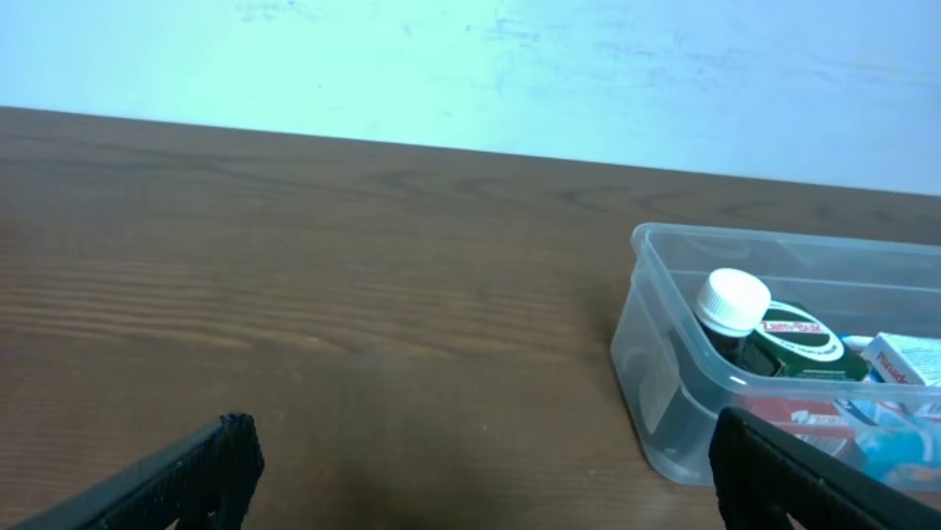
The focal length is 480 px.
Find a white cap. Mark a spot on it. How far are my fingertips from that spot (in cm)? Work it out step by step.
Where the fingertips would meet: at (470, 435), depth ≈ 9.5 cm
White cap: at (732, 301), depth ≈ 22.7 cm
Ahead = object depth - fingertip depth = 22.7 - 9.5 = 13.2 cm
Right of the fingertips ≈ 12.4 cm
Down from the fingertips ≈ -1.7 cm
Distance = sqrt(ahead^2 + right^2 + down^2) = sqrt(13.2^2 + 12.4^2 + (-1.7)^2) = 18.2 cm
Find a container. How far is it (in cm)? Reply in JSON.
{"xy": [863, 281], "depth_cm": 34.0}
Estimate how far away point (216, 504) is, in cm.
8.2
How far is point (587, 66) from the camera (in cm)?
55.0
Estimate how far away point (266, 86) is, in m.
0.547
